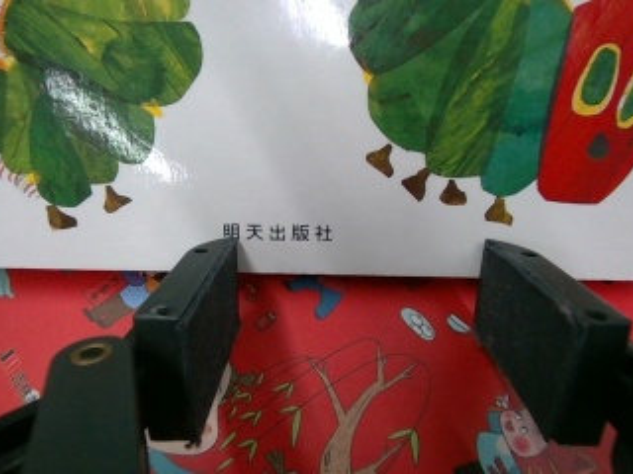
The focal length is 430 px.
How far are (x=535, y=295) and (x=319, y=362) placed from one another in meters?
0.052

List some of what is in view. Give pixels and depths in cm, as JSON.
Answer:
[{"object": "red picture book", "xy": [343, 376], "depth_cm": 10.1}]

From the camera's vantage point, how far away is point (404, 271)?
0.093m

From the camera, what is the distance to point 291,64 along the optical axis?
0.272 ft

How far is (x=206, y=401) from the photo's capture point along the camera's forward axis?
0.072m

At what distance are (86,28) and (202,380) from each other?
2.79 inches

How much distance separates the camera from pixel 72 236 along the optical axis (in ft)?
0.303

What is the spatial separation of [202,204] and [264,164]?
0.015 meters

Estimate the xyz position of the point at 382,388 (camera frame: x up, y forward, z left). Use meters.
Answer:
(-0.035, 0.100, -0.015)

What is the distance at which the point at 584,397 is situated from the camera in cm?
6.3

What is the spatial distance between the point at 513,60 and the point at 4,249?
11.3 cm

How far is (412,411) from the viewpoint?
3.84 inches

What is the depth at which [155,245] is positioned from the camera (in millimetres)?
92

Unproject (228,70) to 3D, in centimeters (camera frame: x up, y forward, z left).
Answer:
(3.3, 8.4, 1.7)

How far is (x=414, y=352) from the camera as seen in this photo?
0.341 feet
